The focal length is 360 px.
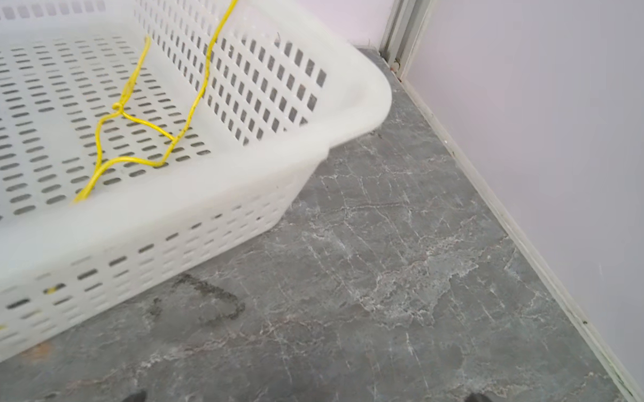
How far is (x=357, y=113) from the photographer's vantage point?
0.516 ft

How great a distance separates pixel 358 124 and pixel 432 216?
14.9 cm

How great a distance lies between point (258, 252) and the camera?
22.2cm

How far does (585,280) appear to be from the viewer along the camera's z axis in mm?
295

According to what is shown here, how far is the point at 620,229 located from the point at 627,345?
0.079 m

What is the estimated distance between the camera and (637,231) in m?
0.262

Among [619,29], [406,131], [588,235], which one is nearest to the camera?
[619,29]

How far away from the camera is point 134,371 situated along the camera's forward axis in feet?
0.538

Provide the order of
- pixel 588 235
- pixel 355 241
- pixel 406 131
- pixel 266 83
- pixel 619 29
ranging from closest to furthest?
pixel 266 83 → pixel 355 241 → pixel 619 29 → pixel 588 235 → pixel 406 131

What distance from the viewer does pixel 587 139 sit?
0.290m

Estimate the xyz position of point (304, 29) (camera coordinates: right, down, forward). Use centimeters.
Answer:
(-1.0, -8.6, 19.5)

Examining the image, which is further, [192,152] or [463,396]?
[192,152]

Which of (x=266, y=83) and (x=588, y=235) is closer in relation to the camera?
(x=266, y=83)

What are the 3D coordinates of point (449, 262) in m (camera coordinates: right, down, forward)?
(0.088, 0.040, 0.253)

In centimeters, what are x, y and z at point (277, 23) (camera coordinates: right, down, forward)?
(-2.6, -9.5, 20.8)

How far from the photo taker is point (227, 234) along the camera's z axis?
0.632ft

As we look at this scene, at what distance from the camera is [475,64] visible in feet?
1.265

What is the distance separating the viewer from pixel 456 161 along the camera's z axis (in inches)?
13.12

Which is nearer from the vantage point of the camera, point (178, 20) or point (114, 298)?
point (114, 298)

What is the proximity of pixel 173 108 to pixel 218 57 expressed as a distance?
0.058 metres

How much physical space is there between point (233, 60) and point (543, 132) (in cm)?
26.5

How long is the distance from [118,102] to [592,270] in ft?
1.261

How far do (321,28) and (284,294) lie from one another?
0.140m
